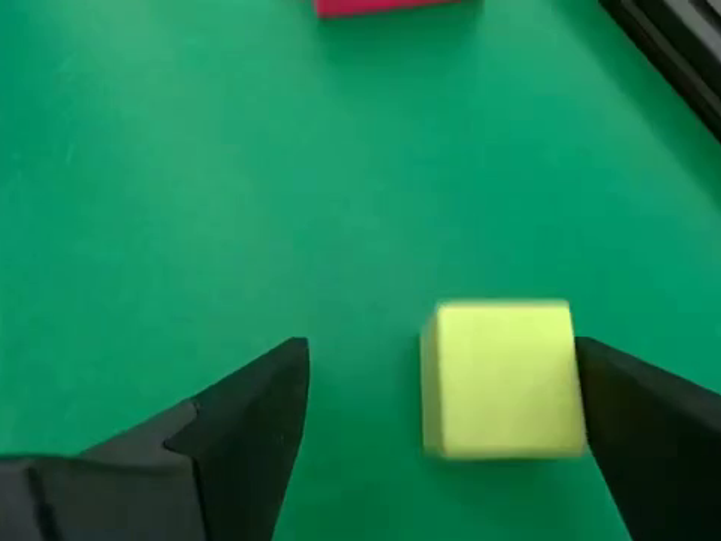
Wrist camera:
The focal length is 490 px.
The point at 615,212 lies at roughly 14.3 cm from the camera.
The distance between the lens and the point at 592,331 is 13.0 cm.
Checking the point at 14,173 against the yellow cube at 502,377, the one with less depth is the yellow cube at 502,377.
